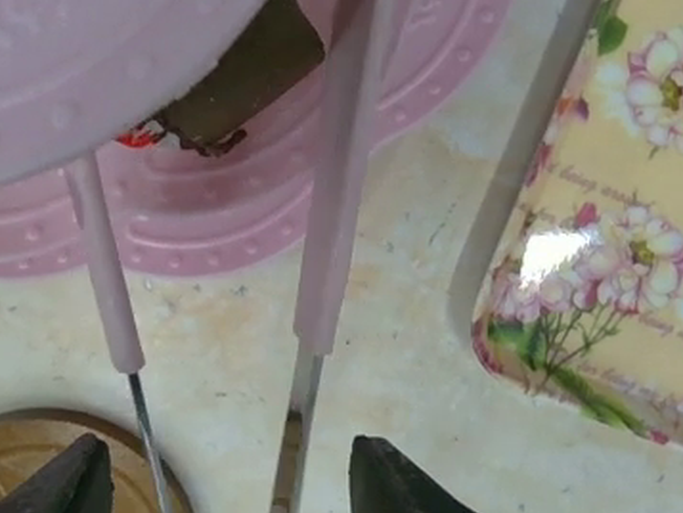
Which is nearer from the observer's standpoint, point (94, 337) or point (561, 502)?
point (94, 337)

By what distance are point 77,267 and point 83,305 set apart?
0.045ft

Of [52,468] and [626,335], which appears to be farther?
[626,335]

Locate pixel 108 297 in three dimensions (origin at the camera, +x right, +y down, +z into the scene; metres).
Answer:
(-0.079, 0.014, 0.275)

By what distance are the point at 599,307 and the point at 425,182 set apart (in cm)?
7.3

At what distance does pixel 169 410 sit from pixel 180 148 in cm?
9.3

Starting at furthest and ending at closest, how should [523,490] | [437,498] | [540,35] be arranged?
[523,490] > [540,35] > [437,498]

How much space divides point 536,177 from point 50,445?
18.9 centimetres

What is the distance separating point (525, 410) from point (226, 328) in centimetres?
11.0

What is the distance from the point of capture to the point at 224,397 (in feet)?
0.951

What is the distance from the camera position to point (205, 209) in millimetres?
277

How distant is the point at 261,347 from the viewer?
0.288 meters

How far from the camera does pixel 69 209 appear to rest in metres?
0.271

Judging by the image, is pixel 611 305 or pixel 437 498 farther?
pixel 611 305

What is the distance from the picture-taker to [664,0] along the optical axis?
10.89 inches

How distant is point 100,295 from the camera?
0.276 meters

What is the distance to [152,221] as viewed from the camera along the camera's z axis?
276 millimetres

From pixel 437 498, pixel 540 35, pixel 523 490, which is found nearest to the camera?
pixel 437 498

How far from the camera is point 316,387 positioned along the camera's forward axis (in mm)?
292

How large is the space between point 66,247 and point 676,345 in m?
0.212

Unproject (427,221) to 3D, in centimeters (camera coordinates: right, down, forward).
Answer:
(2.8, -1.1, 28.5)

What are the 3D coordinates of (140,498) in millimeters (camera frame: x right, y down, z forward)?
(-72, 86, 284)

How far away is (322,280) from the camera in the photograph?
28.4 centimetres
